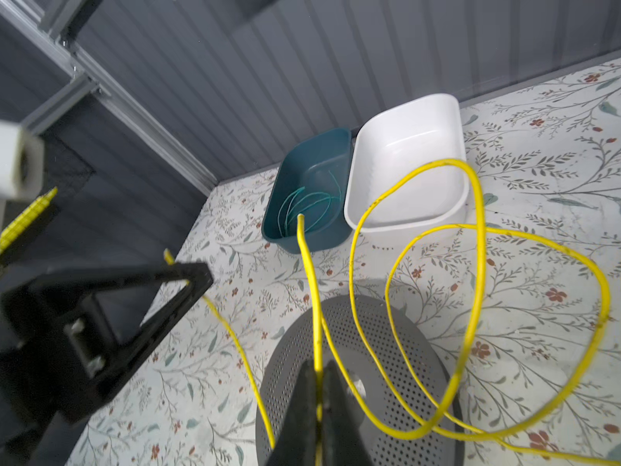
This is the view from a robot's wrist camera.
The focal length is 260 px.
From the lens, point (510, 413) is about 9.1 inches away.
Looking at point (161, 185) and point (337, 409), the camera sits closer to point (337, 409).
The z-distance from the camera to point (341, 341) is 11.1 inches.
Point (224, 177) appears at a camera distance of 34.5 inches.
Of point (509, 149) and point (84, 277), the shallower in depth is point (84, 277).
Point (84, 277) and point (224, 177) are 30.8 inches apart.
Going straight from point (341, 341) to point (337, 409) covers 8.8 inches.
